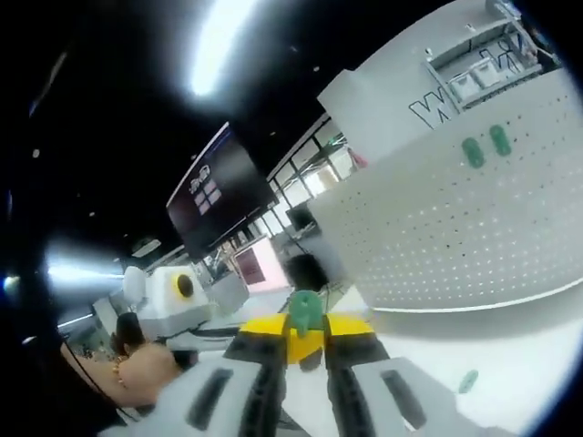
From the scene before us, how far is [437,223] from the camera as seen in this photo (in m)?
0.272

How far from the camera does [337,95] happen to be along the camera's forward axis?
2496 millimetres

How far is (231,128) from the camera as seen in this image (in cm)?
58.6

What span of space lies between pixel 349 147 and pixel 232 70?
203.4cm

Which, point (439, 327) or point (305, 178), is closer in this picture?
point (439, 327)

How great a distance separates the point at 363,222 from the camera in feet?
1.295

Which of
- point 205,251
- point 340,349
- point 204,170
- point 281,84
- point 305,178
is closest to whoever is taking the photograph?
point 340,349

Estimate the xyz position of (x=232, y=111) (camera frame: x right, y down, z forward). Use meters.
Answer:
(-0.994, -1.584, 2.268)

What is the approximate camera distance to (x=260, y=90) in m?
2.103

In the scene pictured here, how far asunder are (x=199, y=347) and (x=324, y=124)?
4.296 m

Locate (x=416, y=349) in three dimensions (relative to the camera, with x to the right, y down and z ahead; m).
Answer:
(0.238, 0.264, 0.288)

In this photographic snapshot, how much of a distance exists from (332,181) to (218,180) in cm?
389.7

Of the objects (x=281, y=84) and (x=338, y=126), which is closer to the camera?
(x=281, y=84)

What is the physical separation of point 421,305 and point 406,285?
2.87 inches

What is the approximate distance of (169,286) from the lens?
0.440 ft

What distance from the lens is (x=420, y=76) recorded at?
1624mm

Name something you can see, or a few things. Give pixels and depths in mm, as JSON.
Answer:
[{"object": "pegboard", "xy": [455, 228], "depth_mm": 248}]

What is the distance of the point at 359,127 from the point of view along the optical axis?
100.09 inches
